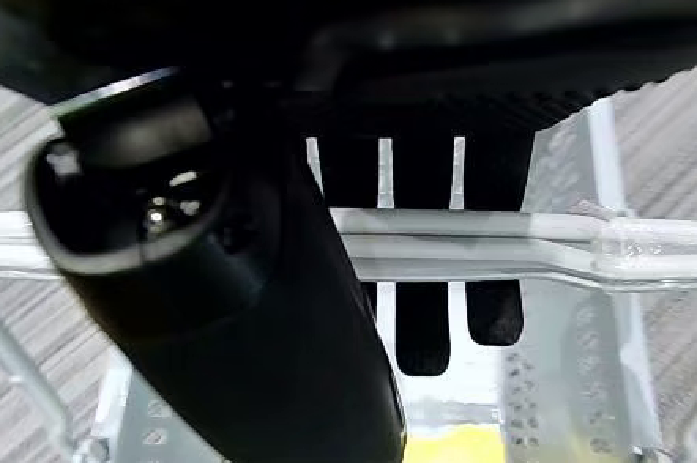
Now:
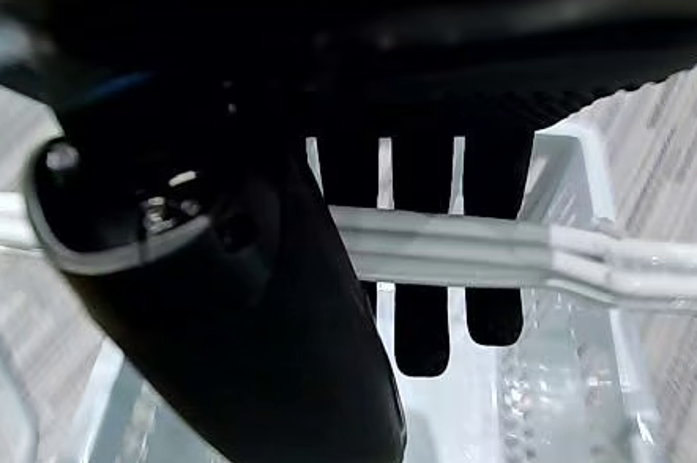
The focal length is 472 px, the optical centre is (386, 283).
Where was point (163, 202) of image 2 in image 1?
on the gripper
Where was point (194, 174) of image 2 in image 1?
on the gripper
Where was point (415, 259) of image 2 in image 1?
moved
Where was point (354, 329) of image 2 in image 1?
on the gripper
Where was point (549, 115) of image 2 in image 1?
on the gripper
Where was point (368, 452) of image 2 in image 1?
on the gripper
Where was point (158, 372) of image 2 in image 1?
on the gripper
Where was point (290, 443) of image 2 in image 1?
on the gripper
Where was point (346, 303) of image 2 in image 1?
on the gripper
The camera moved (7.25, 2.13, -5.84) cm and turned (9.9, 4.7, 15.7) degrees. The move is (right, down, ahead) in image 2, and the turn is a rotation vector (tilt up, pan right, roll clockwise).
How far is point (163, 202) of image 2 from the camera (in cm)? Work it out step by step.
In image 1: it moves with the camera, so can't triangulate
Depth by eye: about 5.6 cm
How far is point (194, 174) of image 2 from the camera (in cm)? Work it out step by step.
In image 1: it moves with the camera, so can't triangulate
Depth by eye: about 5.6 cm
